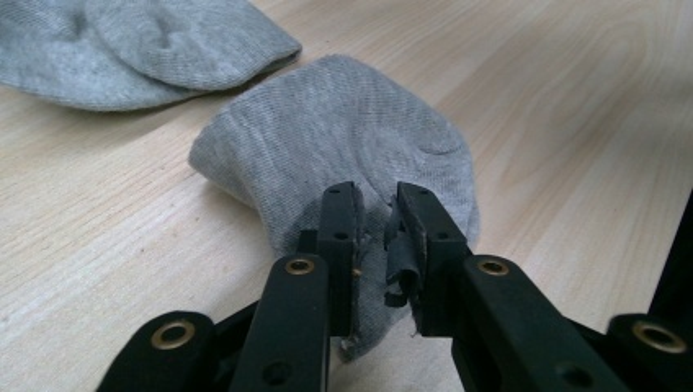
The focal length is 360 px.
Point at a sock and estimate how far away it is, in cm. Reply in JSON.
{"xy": [200, 44], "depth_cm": 13.3}
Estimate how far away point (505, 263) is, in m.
0.071
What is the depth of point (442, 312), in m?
0.075
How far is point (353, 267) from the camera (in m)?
0.074
